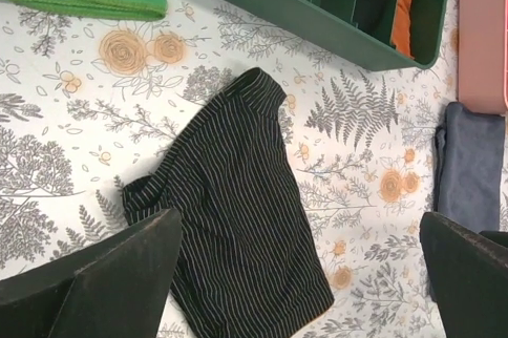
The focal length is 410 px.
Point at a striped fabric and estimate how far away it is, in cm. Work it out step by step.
Location: (250, 284)
Edges: (187, 126), (304, 324)
Size in pixels = √((304 − 187)² + (324 − 126)²) = 230 px
Real size ≈ 24.6 cm
Depth = focal length × real size / size in pixels = 410 × 24.6 / 230 = 43.9 cm
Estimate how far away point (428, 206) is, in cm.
61.0
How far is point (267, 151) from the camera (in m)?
0.429
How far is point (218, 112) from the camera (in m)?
0.400
